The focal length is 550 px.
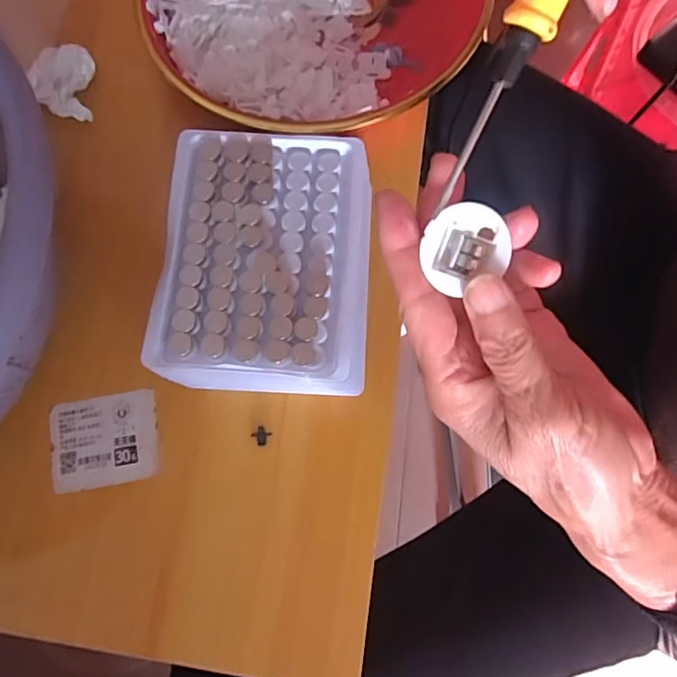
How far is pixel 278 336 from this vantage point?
25.7 cm

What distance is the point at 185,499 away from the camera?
288 mm

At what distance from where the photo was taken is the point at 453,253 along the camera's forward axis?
205 mm

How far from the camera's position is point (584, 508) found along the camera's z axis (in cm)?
19.7

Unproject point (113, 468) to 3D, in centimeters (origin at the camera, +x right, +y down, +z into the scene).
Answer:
(-12.2, 7.1, 29.4)

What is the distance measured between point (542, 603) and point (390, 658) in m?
0.11

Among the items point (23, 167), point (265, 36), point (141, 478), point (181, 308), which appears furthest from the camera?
point (265, 36)

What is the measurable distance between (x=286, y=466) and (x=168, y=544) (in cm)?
7.2

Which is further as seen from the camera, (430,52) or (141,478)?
(430,52)

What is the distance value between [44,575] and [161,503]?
69mm

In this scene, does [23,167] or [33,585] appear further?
[33,585]

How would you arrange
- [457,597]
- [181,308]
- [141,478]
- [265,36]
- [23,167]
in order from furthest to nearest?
[457,597], [265,36], [141,478], [181,308], [23,167]

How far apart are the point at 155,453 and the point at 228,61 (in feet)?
0.77

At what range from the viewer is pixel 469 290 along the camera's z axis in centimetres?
19.6

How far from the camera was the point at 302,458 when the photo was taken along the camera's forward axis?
297 mm

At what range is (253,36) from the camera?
0.33 meters

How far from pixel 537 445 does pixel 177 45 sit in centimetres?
31.1

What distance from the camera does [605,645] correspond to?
0.36m

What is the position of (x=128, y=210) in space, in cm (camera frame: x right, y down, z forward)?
(-13.1, -7.9, 34.0)

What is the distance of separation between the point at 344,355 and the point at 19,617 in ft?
0.70

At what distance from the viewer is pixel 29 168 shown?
0.711 ft

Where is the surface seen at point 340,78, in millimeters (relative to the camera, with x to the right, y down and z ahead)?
(1, -163, 349)

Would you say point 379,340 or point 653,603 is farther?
point 379,340
